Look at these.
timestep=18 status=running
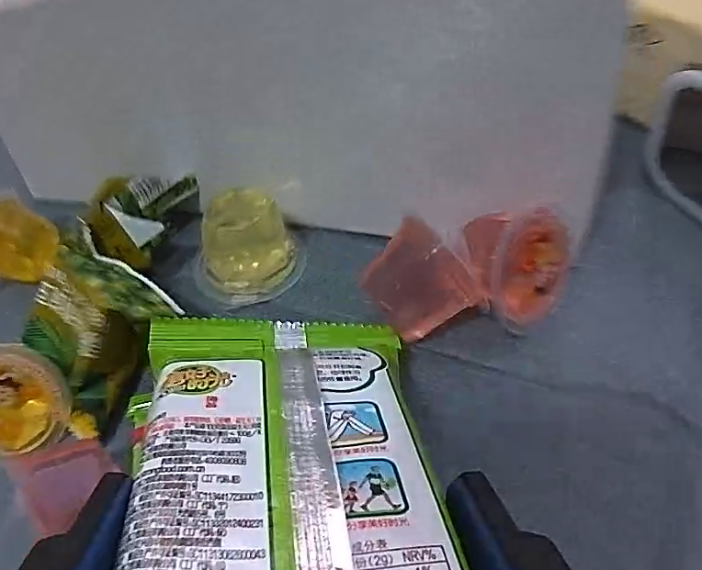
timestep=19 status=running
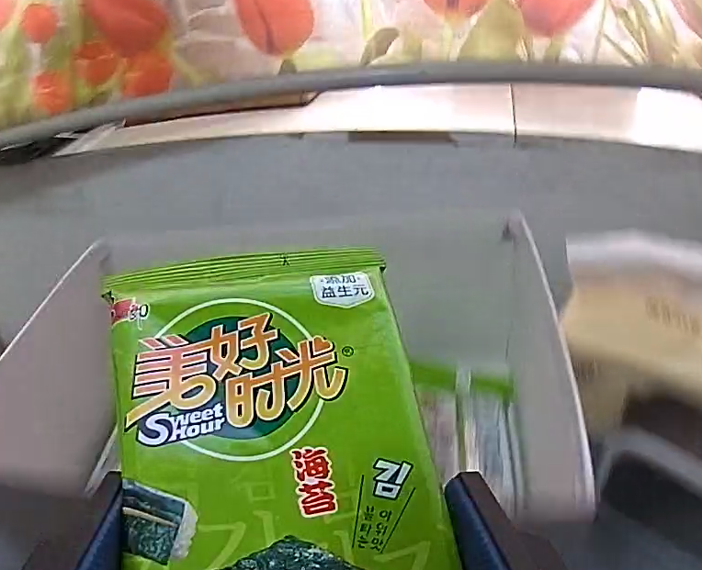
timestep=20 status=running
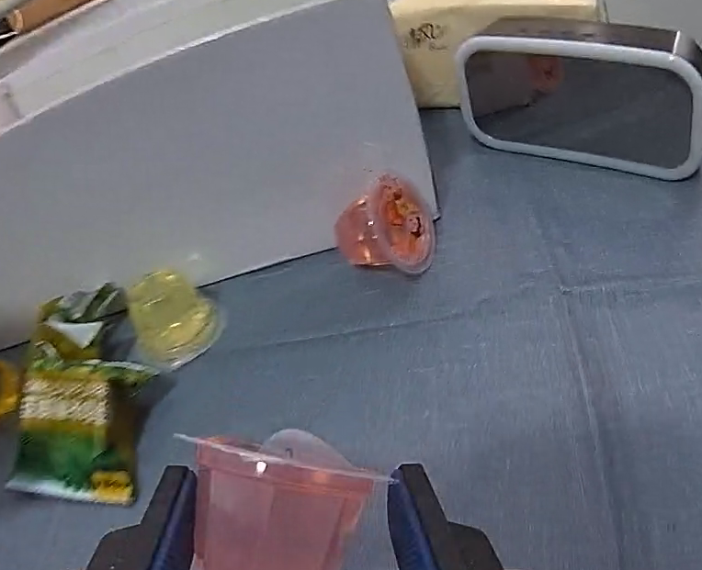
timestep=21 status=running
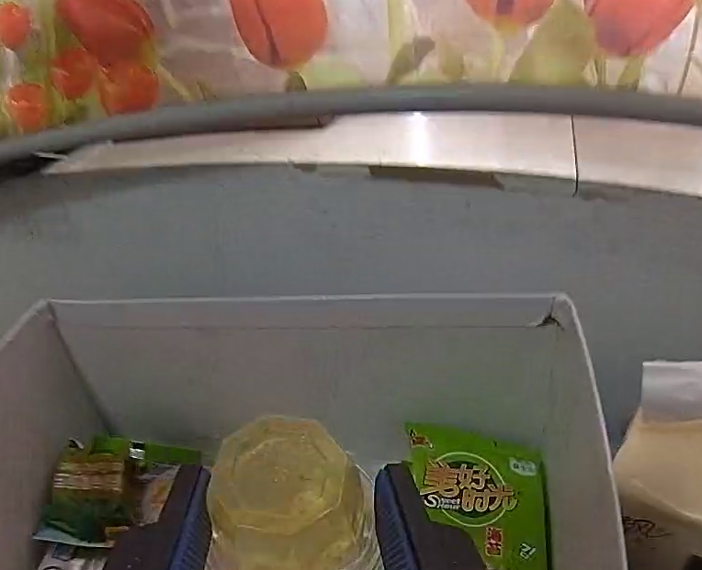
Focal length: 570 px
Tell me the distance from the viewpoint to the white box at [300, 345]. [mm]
278 mm.
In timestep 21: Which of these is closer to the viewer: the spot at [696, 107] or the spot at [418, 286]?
The spot at [696, 107].
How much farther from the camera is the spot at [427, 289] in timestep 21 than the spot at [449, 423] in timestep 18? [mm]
234 mm.
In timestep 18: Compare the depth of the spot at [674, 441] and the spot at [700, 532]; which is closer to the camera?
The spot at [700, 532].
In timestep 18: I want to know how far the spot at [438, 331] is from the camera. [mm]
204 mm.
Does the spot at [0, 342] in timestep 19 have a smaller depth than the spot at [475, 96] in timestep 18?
No.
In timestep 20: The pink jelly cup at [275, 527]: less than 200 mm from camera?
Yes.
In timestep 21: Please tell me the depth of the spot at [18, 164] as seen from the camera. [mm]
482 mm.
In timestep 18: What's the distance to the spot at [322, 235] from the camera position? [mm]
244 mm.
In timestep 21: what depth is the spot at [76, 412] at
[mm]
318 mm.
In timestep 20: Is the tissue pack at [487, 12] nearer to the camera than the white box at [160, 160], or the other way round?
The white box.
